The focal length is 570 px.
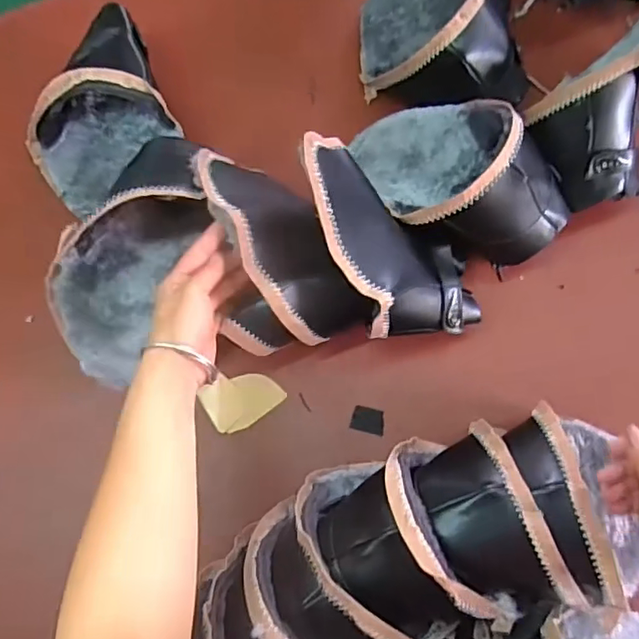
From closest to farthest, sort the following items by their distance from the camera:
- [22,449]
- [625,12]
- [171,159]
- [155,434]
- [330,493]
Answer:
[155,434], [330,493], [171,159], [625,12], [22,449]

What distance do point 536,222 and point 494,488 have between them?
0.30m

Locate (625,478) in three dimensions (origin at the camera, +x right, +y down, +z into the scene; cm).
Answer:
(26.3, 13.7, 46.7)

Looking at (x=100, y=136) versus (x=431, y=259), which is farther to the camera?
(x=100, y=136)

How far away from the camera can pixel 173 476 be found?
0.45 meters

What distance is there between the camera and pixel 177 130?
71.9 cm

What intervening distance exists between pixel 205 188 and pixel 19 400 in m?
0.83

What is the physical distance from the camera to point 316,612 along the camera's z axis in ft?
1.60

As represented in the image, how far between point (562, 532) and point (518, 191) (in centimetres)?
33.5

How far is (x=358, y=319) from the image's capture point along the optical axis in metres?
0.62

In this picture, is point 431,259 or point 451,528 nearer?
point 451,528

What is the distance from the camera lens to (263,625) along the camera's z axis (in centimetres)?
46.6

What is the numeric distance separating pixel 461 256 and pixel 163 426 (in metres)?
0.39

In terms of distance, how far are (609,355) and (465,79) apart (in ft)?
1.23

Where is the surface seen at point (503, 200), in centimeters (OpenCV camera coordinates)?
(19.0, -12.3, 58.1)

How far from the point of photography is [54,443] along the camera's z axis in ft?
3.85

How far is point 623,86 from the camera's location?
610 mm

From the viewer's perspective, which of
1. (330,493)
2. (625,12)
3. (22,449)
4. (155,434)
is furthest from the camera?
(22,449)

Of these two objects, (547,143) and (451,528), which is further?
(547,143)

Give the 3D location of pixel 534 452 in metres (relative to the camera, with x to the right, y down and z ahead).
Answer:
(0.205, 0.126, 0.522)

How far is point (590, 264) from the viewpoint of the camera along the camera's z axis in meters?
0.68

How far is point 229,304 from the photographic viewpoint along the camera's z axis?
60.0 cm

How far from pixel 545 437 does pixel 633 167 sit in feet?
1.09
